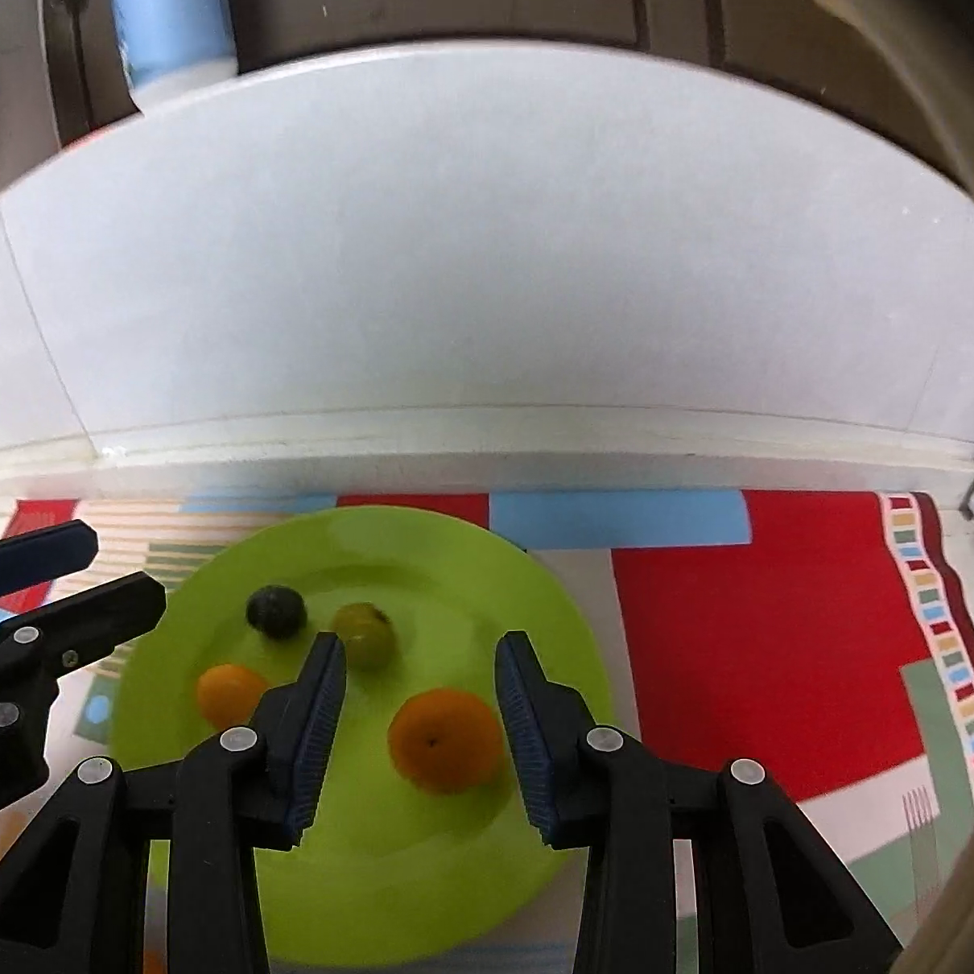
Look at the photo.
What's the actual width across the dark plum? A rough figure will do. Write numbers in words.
three centimetres
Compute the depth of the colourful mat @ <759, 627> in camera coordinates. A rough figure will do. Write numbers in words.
twenty-one centimetres
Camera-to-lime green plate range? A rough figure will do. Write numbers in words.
twenty-four centimetres
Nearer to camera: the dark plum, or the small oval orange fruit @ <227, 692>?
the small oval orange fruit
